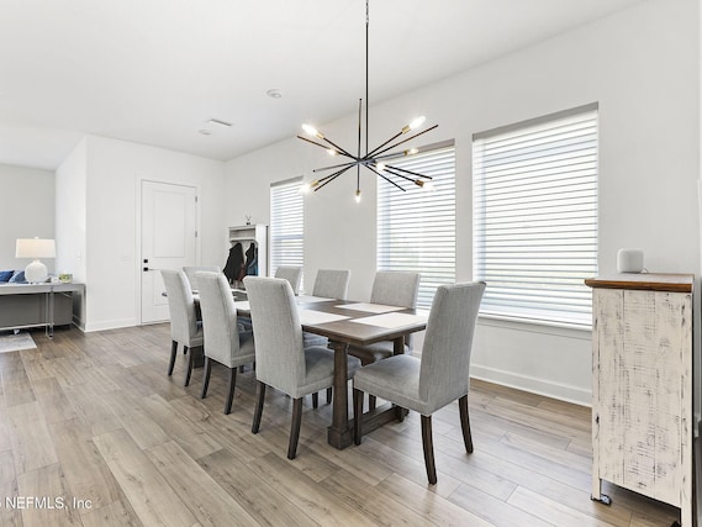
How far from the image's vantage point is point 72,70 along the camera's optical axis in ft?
11.1

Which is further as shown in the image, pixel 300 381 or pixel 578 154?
pixel 578 154

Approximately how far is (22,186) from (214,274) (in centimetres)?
686

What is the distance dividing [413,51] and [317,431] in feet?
9.75

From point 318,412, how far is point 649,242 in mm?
2521

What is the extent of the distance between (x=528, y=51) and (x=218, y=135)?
3928mm

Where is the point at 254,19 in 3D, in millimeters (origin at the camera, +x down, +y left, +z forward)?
(-1728, 680, 2663)

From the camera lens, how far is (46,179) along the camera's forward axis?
7148 mm

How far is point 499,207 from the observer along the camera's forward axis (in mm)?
3297

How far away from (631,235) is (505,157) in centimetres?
115

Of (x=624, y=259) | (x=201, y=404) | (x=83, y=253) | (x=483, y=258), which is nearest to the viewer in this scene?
(x=624, y=259)

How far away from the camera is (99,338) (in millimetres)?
4839

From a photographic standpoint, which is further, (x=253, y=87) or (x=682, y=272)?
(x=253, y=87)

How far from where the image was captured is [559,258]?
2.97 meters

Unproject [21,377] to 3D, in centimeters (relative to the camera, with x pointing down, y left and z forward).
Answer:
(102, 295, 337)

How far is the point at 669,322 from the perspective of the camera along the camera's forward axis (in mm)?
1533

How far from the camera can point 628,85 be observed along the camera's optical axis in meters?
2.59

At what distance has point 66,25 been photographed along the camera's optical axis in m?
2.72

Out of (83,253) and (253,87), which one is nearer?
(253,87)

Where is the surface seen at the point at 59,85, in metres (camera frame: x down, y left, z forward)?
(-1.74, 2.85, 3.69)

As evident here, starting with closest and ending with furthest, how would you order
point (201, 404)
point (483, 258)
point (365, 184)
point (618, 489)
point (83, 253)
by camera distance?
point (618, 489) → point (201, 404) → point (483, 258) → point (365, 184) → point (83, 253)

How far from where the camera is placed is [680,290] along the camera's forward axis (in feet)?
4.89

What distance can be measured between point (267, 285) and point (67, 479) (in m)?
1.35
